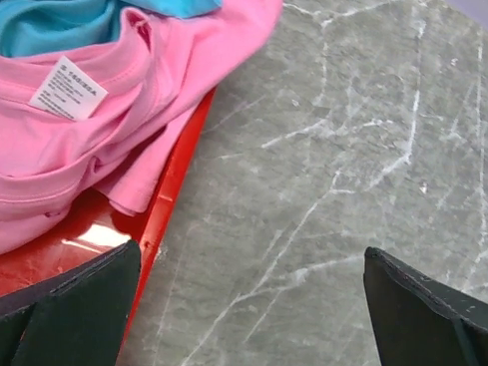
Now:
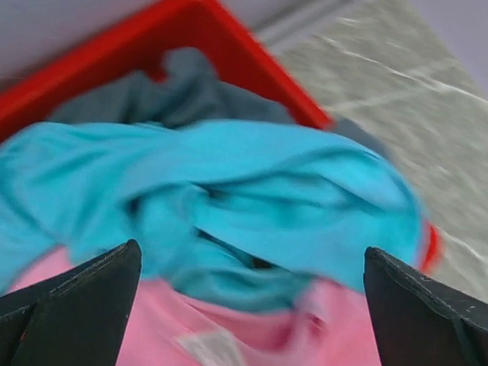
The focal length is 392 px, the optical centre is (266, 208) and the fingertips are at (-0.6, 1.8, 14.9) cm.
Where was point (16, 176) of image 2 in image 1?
out of view
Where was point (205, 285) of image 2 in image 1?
[25, 35]
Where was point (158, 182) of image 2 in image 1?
out of view
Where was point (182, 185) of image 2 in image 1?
out of view
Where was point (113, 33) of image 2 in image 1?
out of view
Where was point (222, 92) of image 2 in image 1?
out of view
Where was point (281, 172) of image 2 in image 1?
out of view
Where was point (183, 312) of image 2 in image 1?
[22, 72]
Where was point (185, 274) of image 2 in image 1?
[1, 34]
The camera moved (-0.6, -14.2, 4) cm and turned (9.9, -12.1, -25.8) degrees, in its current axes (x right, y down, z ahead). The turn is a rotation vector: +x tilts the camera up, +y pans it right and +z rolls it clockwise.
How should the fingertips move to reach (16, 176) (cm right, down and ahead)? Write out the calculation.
Same point in image 1: out of view, so can't triangulate
Depth by eye: about 24.2 cm
Right of the camera: about -15.6 cm
Down from the camera: about -2.0 cm
Offset = (right, down, depth) - fingertips = (-15.6, -2.0, 24.2) - (-0.6, 1.8, 14.9) = (-15.0, -3.8, 9.3) cm
If I closed now, would that point be between the fingertips? no
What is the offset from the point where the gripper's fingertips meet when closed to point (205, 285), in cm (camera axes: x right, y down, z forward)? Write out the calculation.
Same point in image 1: (25, 35)
Lens distortion: small
With the camera's turn undone = (25, 35) rotated by (-9.9, 12.1, 25.8) degrees = (206, 62)
Shift in y = 62 - 285 = -223 px
Pixels from centre = 62 - 208 = -146 px
Depth = (focal length * move down - pixels from centre * move ahead) / shift = (392 * (-14.2) - (-146) * 4) / (-223) = (-5566.4 - (-584)) / (-223) = -4982.4 / (-223) = 22.3 cm
Right of the camera = (x - centre x) * depth / focal length = (205 - 266) * 22.3 / 392 = -3.5 cm
Down from the camera = (y - centre y) * depth / focal length = (285 - 208) * 22.3 / 392 = 4.4 cm
Offset = (right, down, depth) - fingertips = (-3.5, 4.4, 22.3) - (-0.6, 1.8, 14.9) = (-2.9, 2.6, 7.4) cm
If I closed now, would that point be between the fingertips? no
